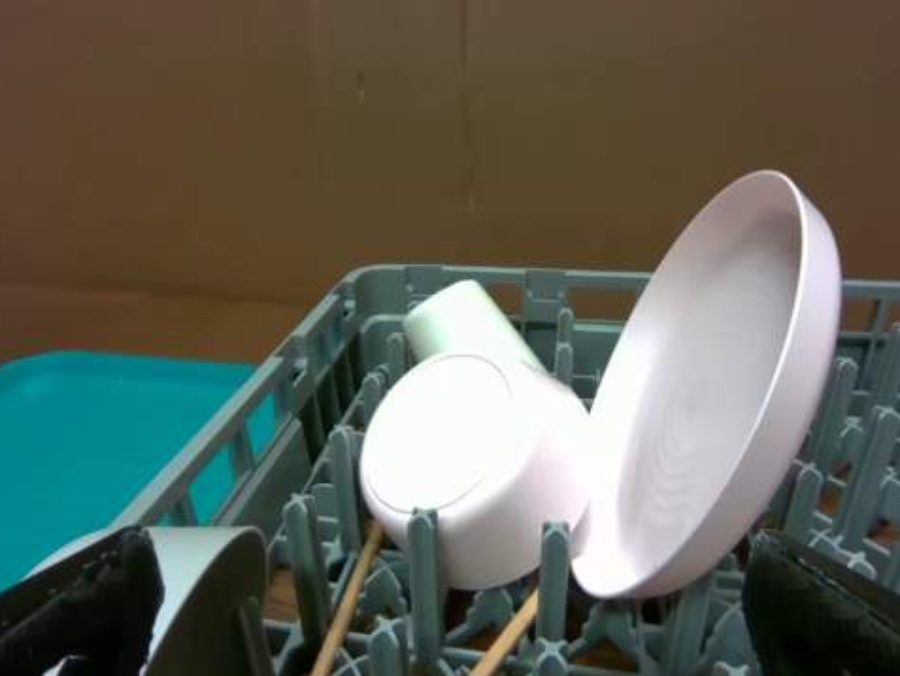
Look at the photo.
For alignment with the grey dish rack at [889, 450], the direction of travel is right.
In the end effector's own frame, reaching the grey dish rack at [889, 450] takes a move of 21.9 cm to the right, 10.6 cm down and 18.2 cm forward.
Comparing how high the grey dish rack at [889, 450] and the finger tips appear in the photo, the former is higher.
